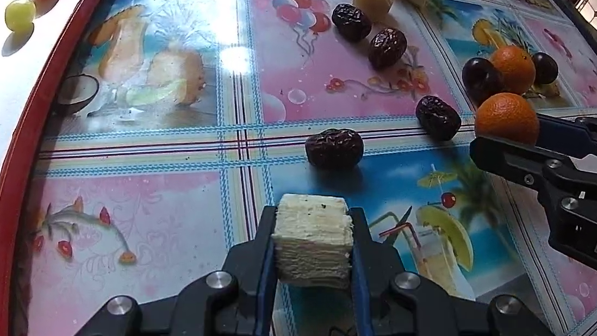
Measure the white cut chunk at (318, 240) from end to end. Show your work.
True size ≈ 2.4 cm
Edges: (273, 237), (352, 243)
Apparent size = √((352 - 273)² + (243 - 237)²) = 79 px
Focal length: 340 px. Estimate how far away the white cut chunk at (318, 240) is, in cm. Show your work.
Depth = focal length × true size / apparent size = 340 × 2.4 / 79 = 10.3 cm
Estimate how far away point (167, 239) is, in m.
0.125
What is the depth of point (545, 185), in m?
0.109
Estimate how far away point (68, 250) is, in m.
0.110
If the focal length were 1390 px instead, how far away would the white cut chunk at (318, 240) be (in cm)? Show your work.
Depth = focal length × true size / apparent size = 1390 × 2.4 / 79 = 42.2 cm
